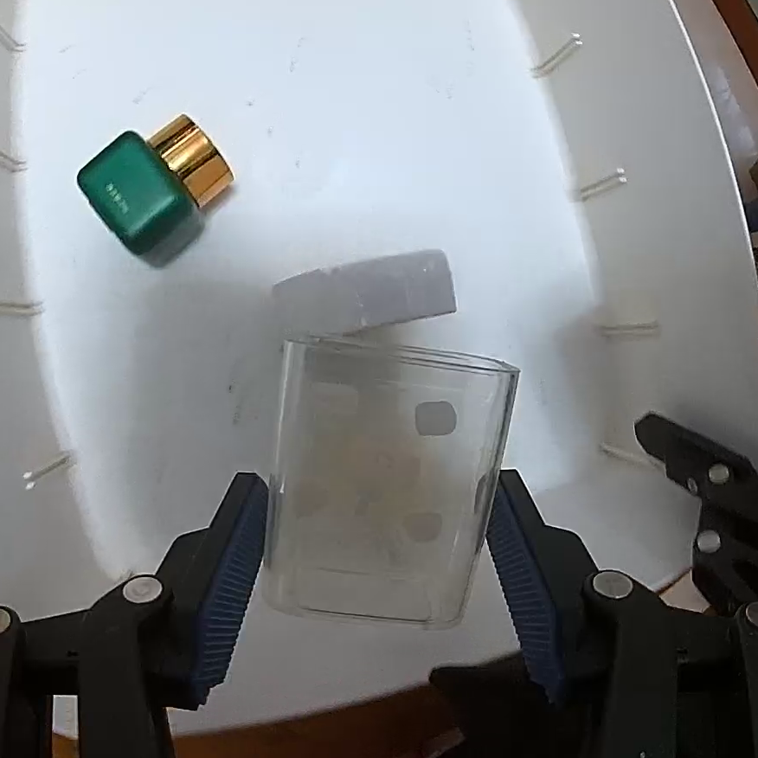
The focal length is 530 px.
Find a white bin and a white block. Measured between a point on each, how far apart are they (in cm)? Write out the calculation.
White bin: at (674, 118), depth: about 14.7 cm
White block: at (367, 295), depth: about 20.0 cm
Offset across the image: about 11.9 cm
Depth offset = 20.0 - 14.7 = 5.3 cm
Distance = sqrt(offset across the image^2 + depth offset^2) = sqrt(11.9^2 + 5.3^2) = 13.0 cm
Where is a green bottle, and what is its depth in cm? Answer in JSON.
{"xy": [142, 195], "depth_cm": 14.9}
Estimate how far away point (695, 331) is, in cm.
16.6
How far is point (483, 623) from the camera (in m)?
0.137
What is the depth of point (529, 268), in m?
0.212
